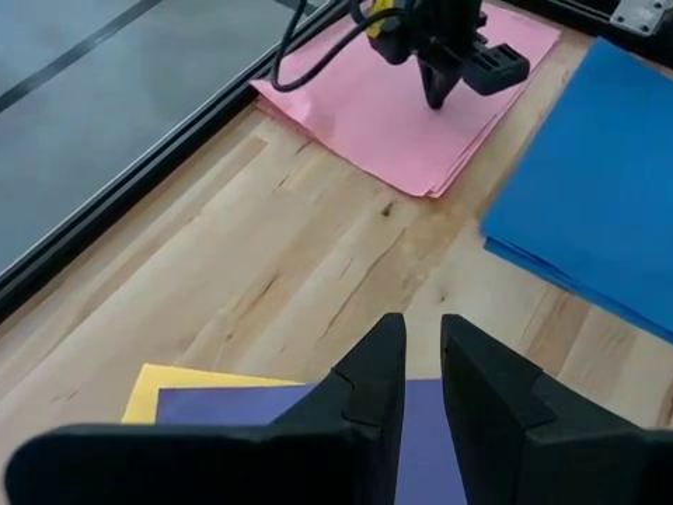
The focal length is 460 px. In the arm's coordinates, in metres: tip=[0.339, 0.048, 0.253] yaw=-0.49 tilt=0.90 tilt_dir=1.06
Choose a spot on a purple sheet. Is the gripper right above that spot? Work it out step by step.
Purple sheet: at (209, 406)
Where the gripper would land: (382, 467)
Offset right in the image ≈ -0.134 m
Offset up in the image ≈ 0.043 m
Image right, in the arm's axes = (cos(yaw), sin(yaw)) = (cos(-0.49), sin(-0.49)) = (0.882, -0.471)
Image up, in the arm's axes = (-sin(yaw), cos(yaw)) = (0.471, 0.882)
Move = offset right × image right + offset up × image up = -0.134 × (0.882, -0.471) + 0.043 × (0.471, 0.882) = (-0.098, 0.101) m
New position = tip + move = (0.339, 0.048) + (-0.098, 0.101) = (0.241, 0.149) m
Distance to move = √((-0.098)² + 0.101²) = 0.141 m
Lined up (within 0.02 m)? 0.141 ≥ 0.02, so no
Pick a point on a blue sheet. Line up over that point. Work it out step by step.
Blue sheet: at (630, 215)
Where the gripper would land: (382, 467)
Offset right in the image ≈ 0.242 m
Offset up in the image ≈ 0.221 m
Image right, in the arm's axes = (cos(yaw), sin(yaw)) = (cos(-0.49), sin(-0.49)) = (0.882, -0.471)
Image up, in the arm's axes = (-sin(yaw), cos(yaw)) = (0.471, 0.882)
Move = offset right × image right + offset up × image up = 0.242 × (0.882, -0.471) + 0.221 × (0.471, 0.882) = (0.318, 0.081) m
New position = tip + move = (0.339, 0.048) + (0.318, 0.081) = (0.657, 0.129) m
Distance to move = √(0.318² + 0.081²) = 0.328 m
Already lined up (within 0.02 m)? 0.328 ≥ 0.02, so no
